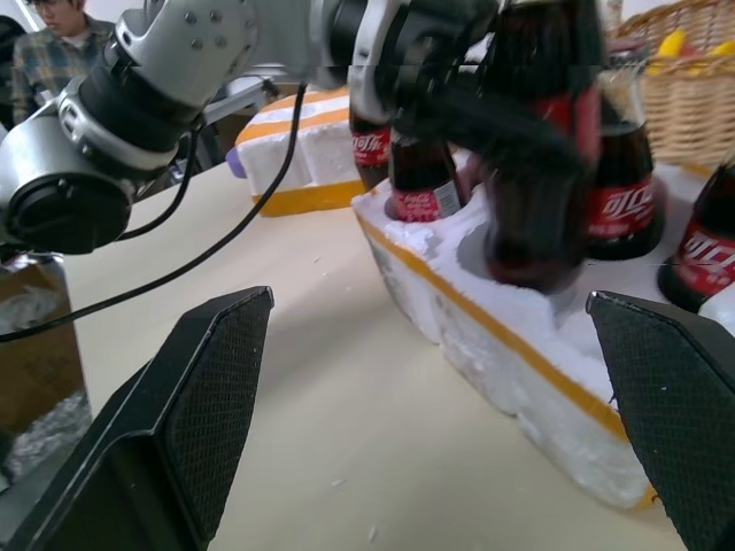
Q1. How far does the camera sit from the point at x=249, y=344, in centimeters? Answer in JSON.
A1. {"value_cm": 8.7}

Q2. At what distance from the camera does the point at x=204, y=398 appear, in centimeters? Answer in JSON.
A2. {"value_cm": 6.7}

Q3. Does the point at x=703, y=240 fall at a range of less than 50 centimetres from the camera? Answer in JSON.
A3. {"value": true}

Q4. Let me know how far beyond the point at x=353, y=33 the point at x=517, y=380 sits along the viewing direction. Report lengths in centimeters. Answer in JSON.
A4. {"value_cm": 3.5}

